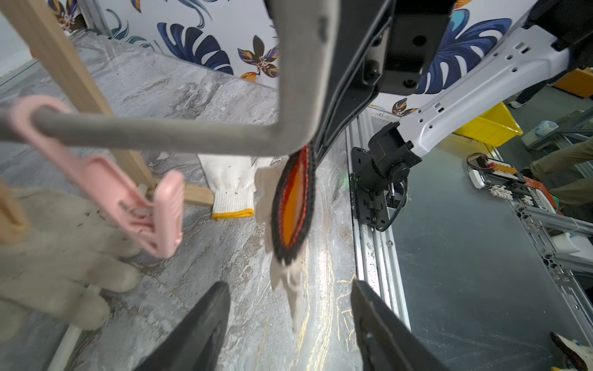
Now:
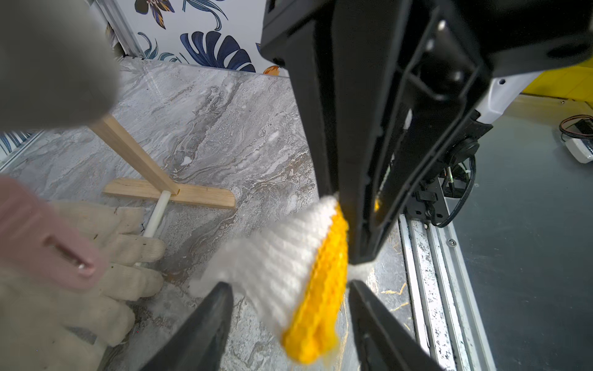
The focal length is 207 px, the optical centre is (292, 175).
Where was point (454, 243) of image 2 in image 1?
[391, 243]
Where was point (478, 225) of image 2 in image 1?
[409, 231]
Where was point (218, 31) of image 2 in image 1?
[200, 28]
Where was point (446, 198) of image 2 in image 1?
[388, 208]
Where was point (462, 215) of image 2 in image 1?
[398, 222]
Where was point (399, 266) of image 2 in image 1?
[351, 261]
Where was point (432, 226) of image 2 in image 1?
[376, 230]
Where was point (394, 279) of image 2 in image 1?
[347, 271]
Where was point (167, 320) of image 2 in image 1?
[143, 310]
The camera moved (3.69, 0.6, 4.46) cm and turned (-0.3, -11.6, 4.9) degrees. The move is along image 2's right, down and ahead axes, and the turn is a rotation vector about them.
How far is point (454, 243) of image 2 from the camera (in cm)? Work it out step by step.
Same point in image 1: (391, 243)
Lens distortion: small
Without the rotation = (391, 243) rotated by (0.3, 11.6, -4.9) degrees = (455, 239)
Parallax in y = 239 - 243 = -4 px, too small to triangulate
Depth by eye ≈ 33.4 cm
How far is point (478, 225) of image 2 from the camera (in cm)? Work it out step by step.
Same point in image 1: (409, 231)
Lens distortion: small
Without the rotation = (409, 231) rotated by (0.3, 11.6, -4.9) degrees = (478, 225)
Parallax in x = 478 - 478 = 0 px, too small to triangulate
Depth by eye ≈ 35.2 cm
